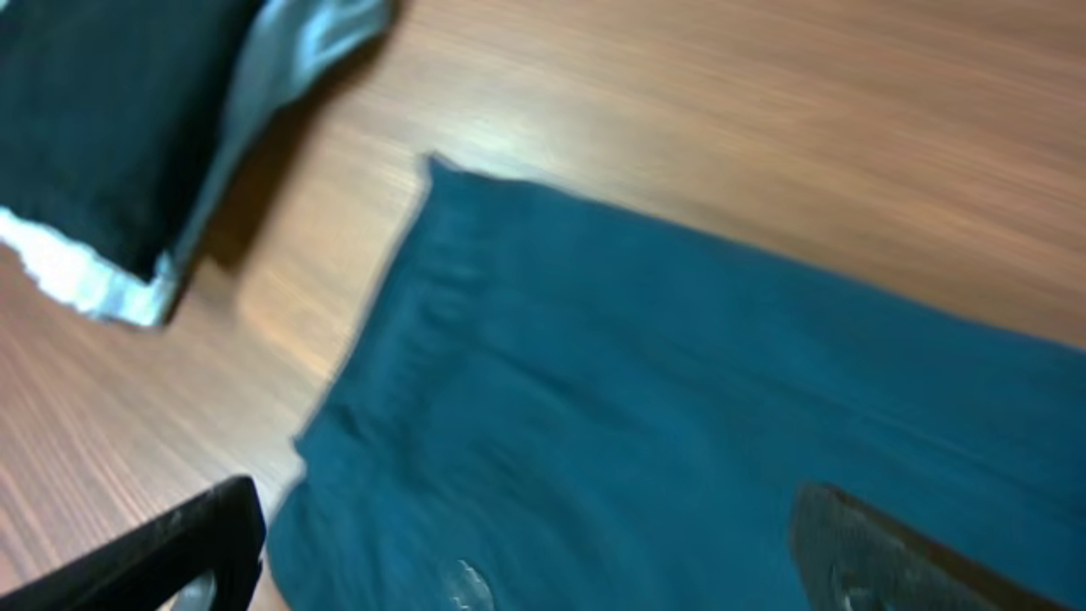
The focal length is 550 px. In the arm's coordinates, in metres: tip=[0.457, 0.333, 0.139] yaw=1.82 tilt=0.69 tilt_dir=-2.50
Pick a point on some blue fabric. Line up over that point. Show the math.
Blue fabric: at (613, 374)
Where the gripper would land: (641, 453)
Error right in the picture ≈ -0.010 m
Error up in the picture ≈ 0.033 m
Picture right, in the arm's axes = (cos(yaw), sin(yaw)) = (cos(1.82), sin(1.82)) = (-0.247, 0.969)
Picture up, in the arm's axes = (-sin(yaw), cos(yaw)) = (-0.969, -0.247)
Move = error right × picture right + error up × picture up = -0.010 × (-0.247, 0.969) + 0.033 × (-0.969, -0.247) = (-0.030, -0.018) m
New position = tip + move = (0.457, 0.333) + (-0.030, -0.018) = (0.427, 0.315) m
Distance to move = √((-0.030)² + (-0.018)²) = 0.035 m
Lined up to begin with (within 0.02 m)? 0.035 ≥ 0.02, so no
